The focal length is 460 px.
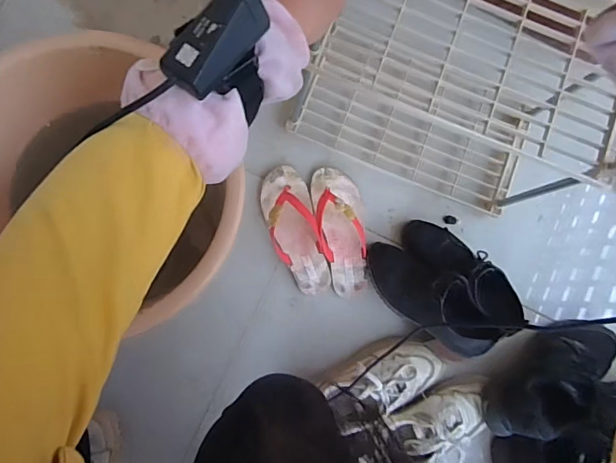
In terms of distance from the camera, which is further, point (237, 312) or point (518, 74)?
point (237, 312)

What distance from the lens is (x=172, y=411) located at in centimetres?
76.1

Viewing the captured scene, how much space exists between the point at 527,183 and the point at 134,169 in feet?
2.470

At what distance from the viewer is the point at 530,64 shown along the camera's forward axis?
648 millimetres

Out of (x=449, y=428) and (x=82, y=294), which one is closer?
(x=82, y=294)

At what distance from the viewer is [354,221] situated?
0.799 m

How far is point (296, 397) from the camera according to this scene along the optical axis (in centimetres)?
51.4

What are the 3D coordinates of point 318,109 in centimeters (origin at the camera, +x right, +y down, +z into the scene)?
(1.9, -22.1, 83.8)

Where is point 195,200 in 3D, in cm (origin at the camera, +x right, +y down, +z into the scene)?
(-7.7, -2.1, 31.4)

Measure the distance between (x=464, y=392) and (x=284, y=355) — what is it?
12.17 inches

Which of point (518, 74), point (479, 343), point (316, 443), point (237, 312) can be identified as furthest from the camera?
point (237, 312)

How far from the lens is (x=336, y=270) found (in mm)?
815

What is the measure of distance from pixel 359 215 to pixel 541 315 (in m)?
0.365

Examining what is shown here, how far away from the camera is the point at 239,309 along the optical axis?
0.800 metres

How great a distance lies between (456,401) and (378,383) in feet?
0.533

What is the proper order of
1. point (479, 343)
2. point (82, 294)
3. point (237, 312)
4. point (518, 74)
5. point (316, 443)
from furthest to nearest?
point (237, 312) > point (479, 343) > point (518, 74) > point (316, 443) > point (82, 294)

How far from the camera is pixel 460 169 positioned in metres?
0.861

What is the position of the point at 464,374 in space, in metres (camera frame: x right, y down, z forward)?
(0.267, 0.245, 0.799)

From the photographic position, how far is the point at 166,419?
0.758m

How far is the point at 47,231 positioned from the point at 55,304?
0.040 metres

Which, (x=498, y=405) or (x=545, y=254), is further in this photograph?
(x=545, y=254)

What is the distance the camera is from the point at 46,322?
0.232m

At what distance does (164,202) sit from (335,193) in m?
0.562
